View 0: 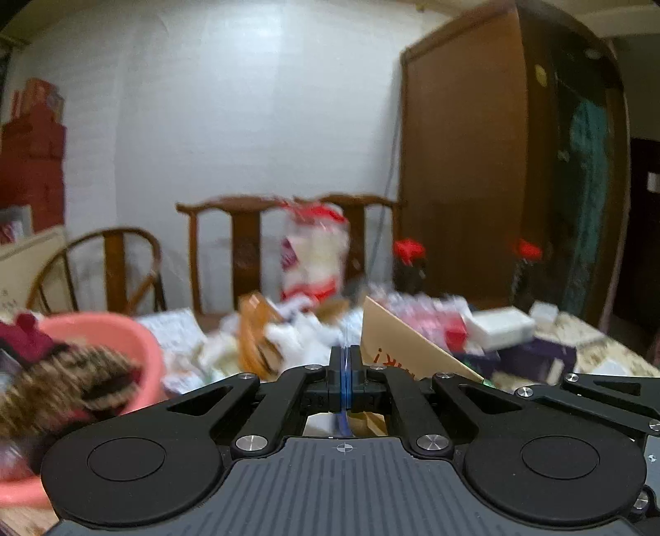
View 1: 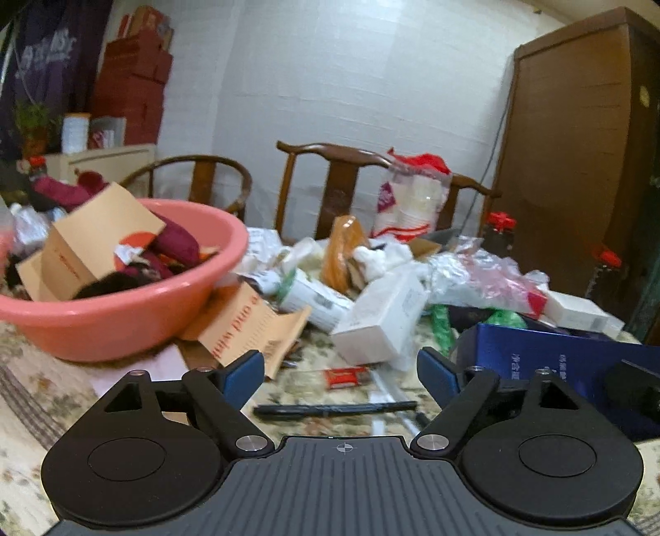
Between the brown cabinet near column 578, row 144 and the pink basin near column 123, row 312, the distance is one hundred twenty-five centimetres.
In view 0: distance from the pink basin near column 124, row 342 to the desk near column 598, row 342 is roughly eighty-eight centimetres
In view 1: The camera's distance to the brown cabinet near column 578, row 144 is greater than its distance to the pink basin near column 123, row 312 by fifty-nine centimetres.
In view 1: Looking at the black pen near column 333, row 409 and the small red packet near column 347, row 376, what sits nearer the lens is the black pen.
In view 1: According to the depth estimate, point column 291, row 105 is one hundred twenty-four centimetres from the camera.
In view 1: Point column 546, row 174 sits ninety-eight centimetres from the camera.
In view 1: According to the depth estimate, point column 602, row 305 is fifty-three centimetres from the camera.
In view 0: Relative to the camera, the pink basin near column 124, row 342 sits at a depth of thirty-three centimetres.
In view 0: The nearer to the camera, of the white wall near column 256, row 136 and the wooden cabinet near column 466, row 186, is the wooden cabinet.
